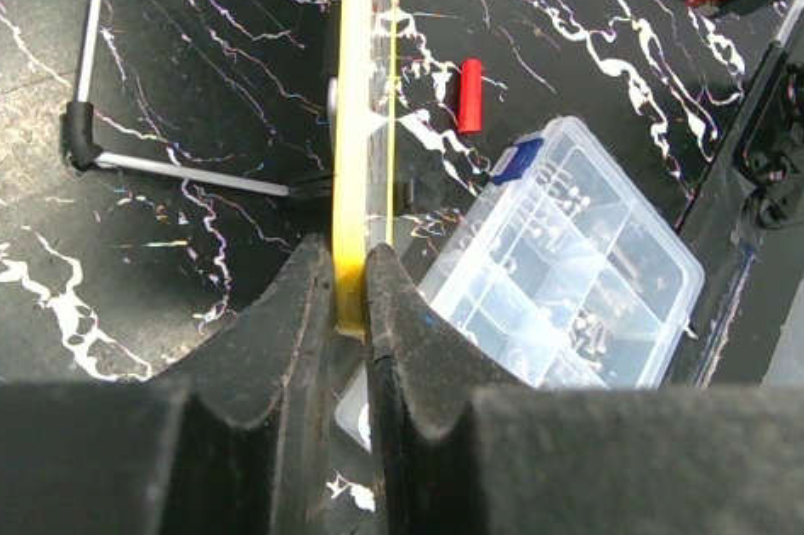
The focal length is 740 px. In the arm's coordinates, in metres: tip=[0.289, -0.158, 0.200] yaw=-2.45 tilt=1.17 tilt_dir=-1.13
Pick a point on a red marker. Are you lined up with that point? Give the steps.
Red marker: pixel (469, 89)
Spot straight below the gripper: (127, 292)
Error right in the image ≈ 0.175 m
Error up in the image ≈ 0.115 m
Image right, in the arm's axes = (cos(yaw), sin(yaw)) = (cos(-2.45), sin(-2.45)) = (-0.770, -0.638)
Image up, in the arm's axes = (-sin(yaw), cos(yaw)) = (0.638, -0.770)
Move = error right × image right + error up × image up = 0.175 × (-0.770, -0.638) + 0.115 × (0.638, -0.770) = (-0.061, -0.200) m
Goal = tip + move = (0.289, -0.158) + (-0.061, -0.200) = (0.228, -0.358) m
Length of the move = √((-0.061)² + (-0.200)²) = 0.209 m
Lined up (within 0.02 m)? 0.209 ≥ 0.02, so no
